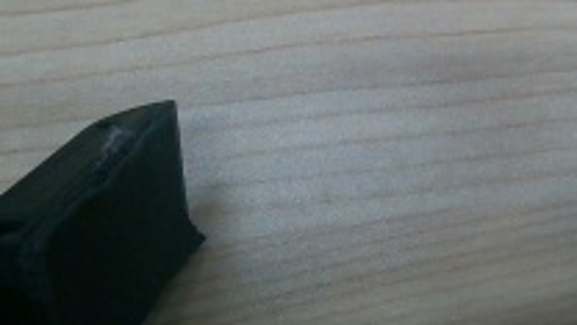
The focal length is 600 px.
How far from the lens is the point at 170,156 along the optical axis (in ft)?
0.292

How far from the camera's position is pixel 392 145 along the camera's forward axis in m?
0.106

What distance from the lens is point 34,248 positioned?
0.213 feet

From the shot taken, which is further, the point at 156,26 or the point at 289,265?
the point at 156,26

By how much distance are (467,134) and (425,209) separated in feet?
0.052

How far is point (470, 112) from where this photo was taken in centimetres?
10.6

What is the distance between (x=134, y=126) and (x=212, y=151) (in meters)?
0.026

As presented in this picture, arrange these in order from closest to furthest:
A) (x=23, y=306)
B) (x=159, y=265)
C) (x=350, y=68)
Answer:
(x=23, y=306) < (x=159, y=265) < (x=350, y=68)

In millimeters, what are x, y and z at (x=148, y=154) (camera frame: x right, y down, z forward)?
(-18, -1, 83)

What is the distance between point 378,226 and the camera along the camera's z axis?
10.1 cm

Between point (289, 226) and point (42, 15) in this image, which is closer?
point (289, 226)

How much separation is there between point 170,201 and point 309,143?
30mm

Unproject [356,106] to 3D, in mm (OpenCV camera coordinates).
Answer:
(13, -10, 110)

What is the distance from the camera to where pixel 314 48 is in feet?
0.380

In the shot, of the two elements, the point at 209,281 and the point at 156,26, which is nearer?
the point at 209,281

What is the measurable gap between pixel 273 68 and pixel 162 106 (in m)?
0.031

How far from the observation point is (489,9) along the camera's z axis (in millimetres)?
113

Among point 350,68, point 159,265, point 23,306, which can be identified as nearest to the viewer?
point 23,306

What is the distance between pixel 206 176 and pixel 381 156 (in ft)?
0.101

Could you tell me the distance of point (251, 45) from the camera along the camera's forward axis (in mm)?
118

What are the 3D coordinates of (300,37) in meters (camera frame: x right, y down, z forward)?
(0.003, -0.024, 0.117)

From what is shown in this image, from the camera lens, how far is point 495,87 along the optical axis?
0.352 ft
